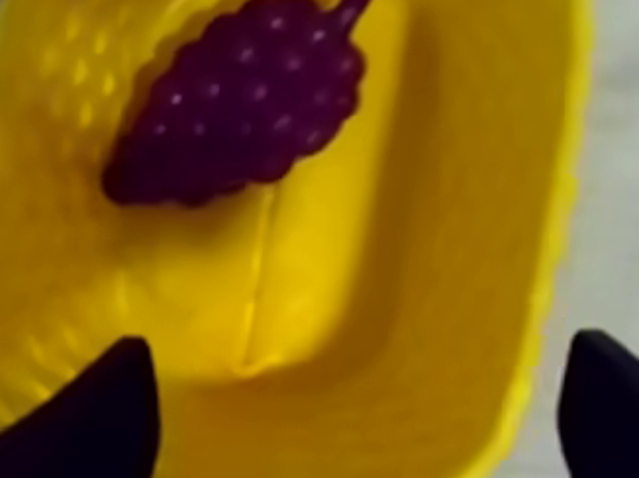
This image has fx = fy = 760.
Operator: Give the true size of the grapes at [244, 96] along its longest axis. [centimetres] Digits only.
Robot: 13
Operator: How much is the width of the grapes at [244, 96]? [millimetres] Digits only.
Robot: 61
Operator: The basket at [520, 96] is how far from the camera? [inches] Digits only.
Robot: 10
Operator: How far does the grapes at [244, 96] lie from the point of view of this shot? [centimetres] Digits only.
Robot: 28
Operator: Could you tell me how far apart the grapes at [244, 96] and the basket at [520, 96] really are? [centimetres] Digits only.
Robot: 10
